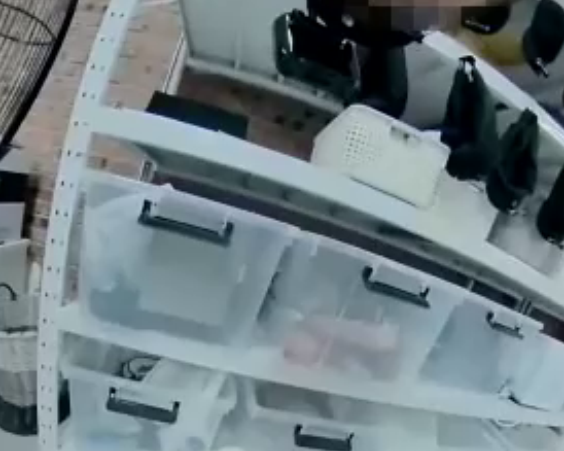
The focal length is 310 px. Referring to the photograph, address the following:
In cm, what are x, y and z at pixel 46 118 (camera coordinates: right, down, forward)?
(-95.0, -49.8, 110.9)

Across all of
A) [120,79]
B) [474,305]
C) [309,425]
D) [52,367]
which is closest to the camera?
[52,367]

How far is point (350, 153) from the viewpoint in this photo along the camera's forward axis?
645 millimetres

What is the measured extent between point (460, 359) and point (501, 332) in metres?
0.14

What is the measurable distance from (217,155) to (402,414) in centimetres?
89.6

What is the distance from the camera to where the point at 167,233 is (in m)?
0.55

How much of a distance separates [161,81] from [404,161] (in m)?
1.01

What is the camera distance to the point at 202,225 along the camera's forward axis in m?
0.55

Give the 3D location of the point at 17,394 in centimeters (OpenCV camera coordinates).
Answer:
(-85.3, 49.4, 68.8)

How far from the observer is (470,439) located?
77.4 centimetres

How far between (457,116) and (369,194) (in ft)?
0.91

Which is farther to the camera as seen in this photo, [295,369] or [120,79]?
[120,79]

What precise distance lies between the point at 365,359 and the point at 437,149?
1.653 feet

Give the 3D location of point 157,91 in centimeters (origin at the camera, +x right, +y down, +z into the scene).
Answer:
(-35.4, -40.8, 88.1)

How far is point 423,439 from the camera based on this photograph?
72.7cm

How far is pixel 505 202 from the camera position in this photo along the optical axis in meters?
0.71

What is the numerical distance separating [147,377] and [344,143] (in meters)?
0.76

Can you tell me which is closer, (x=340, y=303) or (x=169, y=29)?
(x=340, y=303)

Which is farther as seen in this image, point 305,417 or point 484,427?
point 484,427

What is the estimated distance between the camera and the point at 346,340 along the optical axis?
671 mm

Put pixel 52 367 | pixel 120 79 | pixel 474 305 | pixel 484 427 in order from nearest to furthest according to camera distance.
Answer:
pixel 52 367 < pixel 474 305 < pixel 484 427 < pixel 120 79

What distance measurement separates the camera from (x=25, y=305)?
0.99 metres

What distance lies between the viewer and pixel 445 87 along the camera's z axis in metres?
0.83
